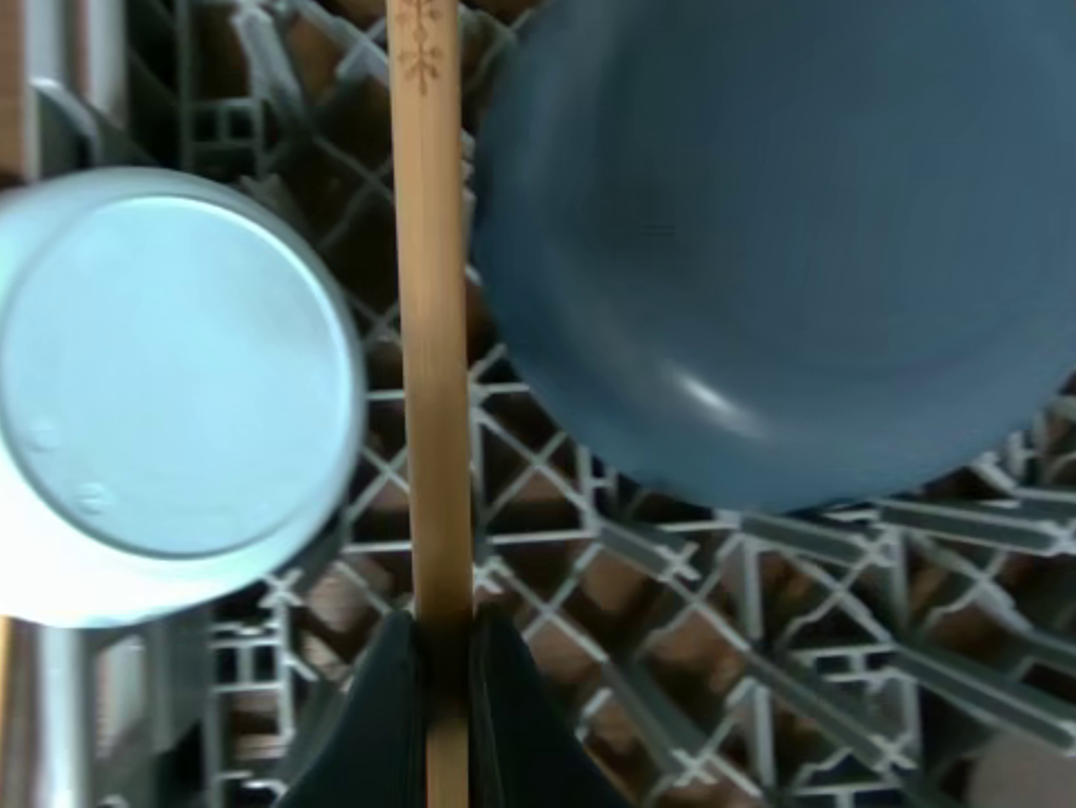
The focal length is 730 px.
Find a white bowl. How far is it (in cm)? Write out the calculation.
Pixel: (104, 381)
Endpoints: (37, 186), (166, 610)
Size in pixels = sqrt((166 - 37)**2 + (610 - 186)**2) = 443 px
True size ~ 9.5 cm
Depth = focal length * true size / size in pixels = 730 * 9.5 / 443 = 15.7 cm
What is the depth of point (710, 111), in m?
0.193
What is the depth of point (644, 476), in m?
0.225
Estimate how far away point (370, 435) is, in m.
0.274
